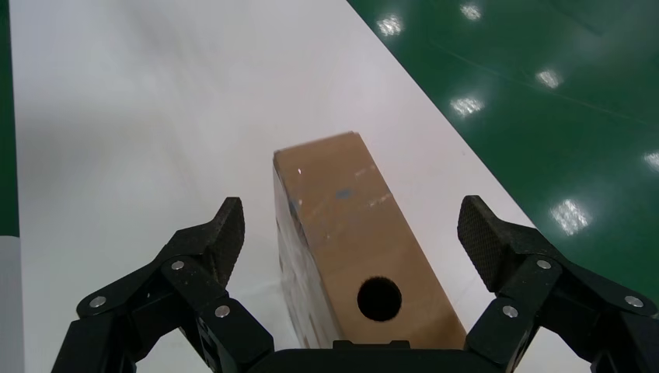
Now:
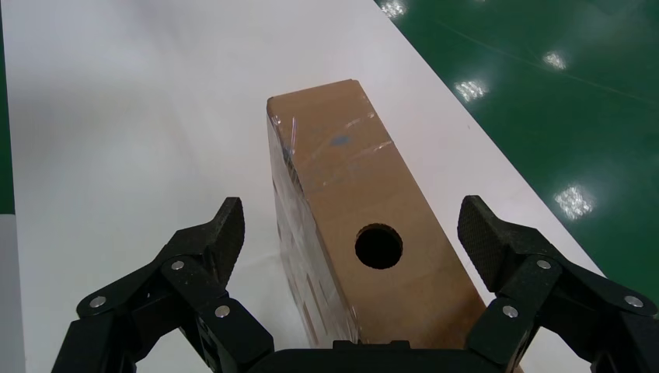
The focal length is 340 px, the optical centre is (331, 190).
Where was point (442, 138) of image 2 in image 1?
[438, 162]
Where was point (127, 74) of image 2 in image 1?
[130, 100]
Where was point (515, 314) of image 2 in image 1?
on the gripper
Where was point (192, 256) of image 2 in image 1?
on the gripper
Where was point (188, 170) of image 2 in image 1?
[191, 197]
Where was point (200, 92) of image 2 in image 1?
[202, 118]
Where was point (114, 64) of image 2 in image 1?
[118, 91]
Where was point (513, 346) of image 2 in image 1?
on the gripper
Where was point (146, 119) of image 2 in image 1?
[150, 145]
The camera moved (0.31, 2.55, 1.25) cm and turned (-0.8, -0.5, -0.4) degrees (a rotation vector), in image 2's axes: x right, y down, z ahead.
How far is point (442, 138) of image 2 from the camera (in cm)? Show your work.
Same point in image 1: (438, 162)
Lens distortion: small
With the camera's turn undone = (438, 162) rotated by (0.8, 0.5, 0.4) degrees = (442, 158)
Shift in y = 158 - 138 = 20 px
Pixels from centre = 158 - 190 = -32 px
Depth = (focal length · move down - pixels from centre · move ahead) / shift = (340 · 2.55 - (-32) · 1.25) / 20 = (867 - (-40)) / 20 = 907 / 20 = 45.4 cm
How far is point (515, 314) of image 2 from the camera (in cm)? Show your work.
Same point in image 1: it moves with the camera, so can't triangulate
Depth ≈ 7.8 cm
